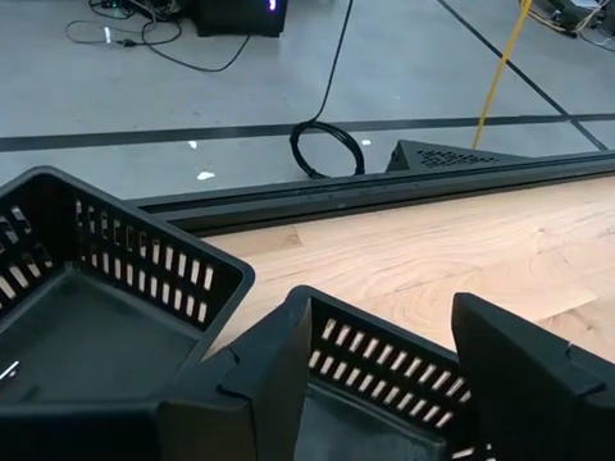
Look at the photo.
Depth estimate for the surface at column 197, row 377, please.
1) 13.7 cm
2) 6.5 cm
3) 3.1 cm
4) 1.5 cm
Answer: 2
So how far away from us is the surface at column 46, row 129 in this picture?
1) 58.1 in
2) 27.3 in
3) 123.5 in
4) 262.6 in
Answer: 1
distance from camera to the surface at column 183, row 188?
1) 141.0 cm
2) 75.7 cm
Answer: 1
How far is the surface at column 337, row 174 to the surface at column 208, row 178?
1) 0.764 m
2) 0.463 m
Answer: 2
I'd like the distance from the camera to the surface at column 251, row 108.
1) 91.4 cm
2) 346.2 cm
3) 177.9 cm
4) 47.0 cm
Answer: 3
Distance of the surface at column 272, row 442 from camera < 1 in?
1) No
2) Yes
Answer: 1
